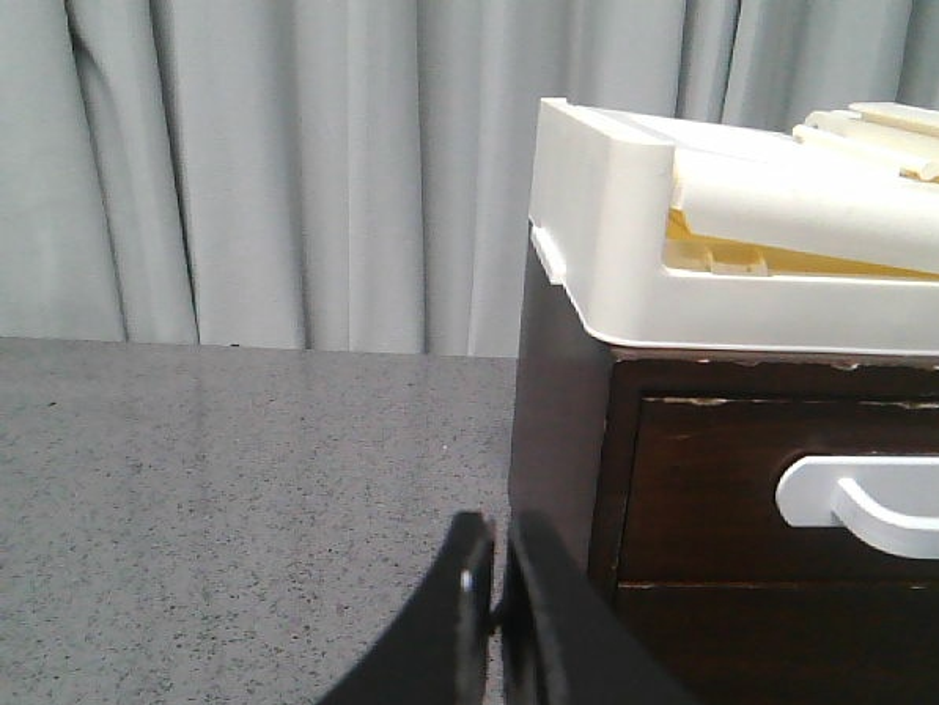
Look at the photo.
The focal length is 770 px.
how far ahead along the gripper direction is the white curved handle @ column 914, row 507
I need it in inches. Answer in a sentence. -> The along-axis distance from the fingertips to the white curved handle @ column 914, row 507 works out to 6.0 in.
If the gripper moves 3 in in the direction it points, is it still short of the drawer @ column 703, row 520, or not? Answer yes or no. -> Yes
On which side, left or right, of the fingers is the drawer @ column 703, row 520? Answer in a sentence. -> The drawer @ column 703, row 520 is positioned to the gripper's right.
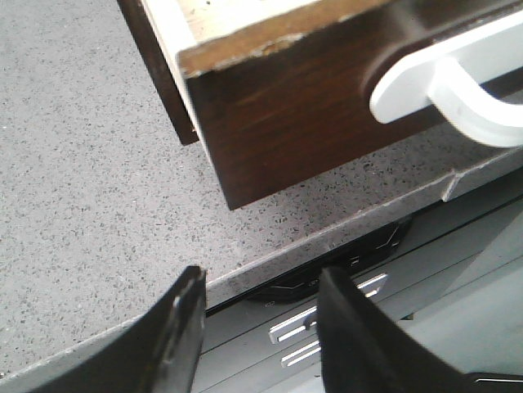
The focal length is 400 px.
how far ahead along the gripper direction is the white curved handle @ column 489, row 120
I need it in inches. Answer in a sentence. -> The along-axis distance from the fingertips to the white curved handle @ column 489, row 120 works out to 0.5 in.
On which side, left or right, of the fingers is the white curved handle @ column 489, row 120? Answer in a sentence. -> The white curved handle @ column 489, row 120 is positioned to the gripper's right.
